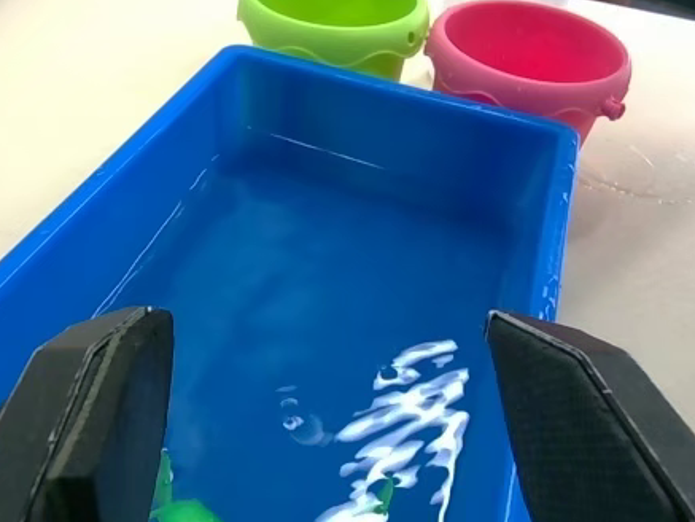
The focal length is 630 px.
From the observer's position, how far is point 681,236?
387mm

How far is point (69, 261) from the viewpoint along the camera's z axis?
0.237 metres

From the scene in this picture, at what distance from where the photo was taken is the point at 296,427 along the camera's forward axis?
236 millimetres

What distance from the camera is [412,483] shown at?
224 mm

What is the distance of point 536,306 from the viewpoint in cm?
22.1

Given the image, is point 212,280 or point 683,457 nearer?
point 683,457

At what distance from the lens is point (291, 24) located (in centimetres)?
33.0

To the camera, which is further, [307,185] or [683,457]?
[307,185]

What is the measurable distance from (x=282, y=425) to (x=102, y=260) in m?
0.104

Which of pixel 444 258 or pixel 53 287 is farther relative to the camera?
pixel 444 258

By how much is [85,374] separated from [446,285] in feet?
0.848

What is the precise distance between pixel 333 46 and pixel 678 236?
23.3 centimetres

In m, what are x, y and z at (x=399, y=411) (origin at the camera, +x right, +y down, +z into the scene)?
(0.020, 0.060, 0.248)

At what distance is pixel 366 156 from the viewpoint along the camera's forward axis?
0.346 metres

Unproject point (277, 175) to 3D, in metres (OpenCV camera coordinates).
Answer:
(-0.040, -0.048, 0.358)

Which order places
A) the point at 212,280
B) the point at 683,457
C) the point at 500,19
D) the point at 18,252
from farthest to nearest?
the point at 500,19 > the point at 212,280 > the point at 18,252 > the point at 683,457

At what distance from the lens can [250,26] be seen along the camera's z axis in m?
0.341

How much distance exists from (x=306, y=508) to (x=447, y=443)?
6.1 centimetres

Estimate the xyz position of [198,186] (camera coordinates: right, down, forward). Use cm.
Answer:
(-8.1, -3.9, 33.6)

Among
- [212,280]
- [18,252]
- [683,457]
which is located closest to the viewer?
[683,457]

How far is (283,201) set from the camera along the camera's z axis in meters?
0.344

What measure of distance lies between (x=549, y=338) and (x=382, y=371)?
0.604 feet
